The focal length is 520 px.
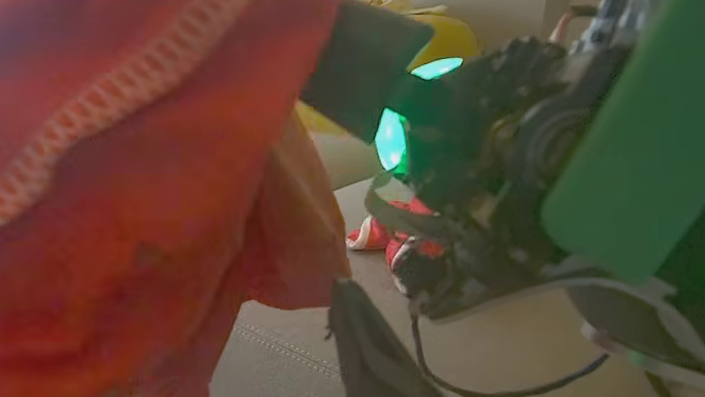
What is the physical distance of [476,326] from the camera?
20.04 inches

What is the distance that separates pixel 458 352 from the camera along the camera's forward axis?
1.567 ft

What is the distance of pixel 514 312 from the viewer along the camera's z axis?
1.763 feet

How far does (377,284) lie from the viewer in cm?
56.8

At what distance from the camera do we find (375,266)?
60.4 cm

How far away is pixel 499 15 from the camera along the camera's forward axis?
148.3cm

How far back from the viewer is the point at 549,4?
145.5 cm

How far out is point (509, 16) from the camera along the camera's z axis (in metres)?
1.47

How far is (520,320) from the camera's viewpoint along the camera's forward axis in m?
0.53
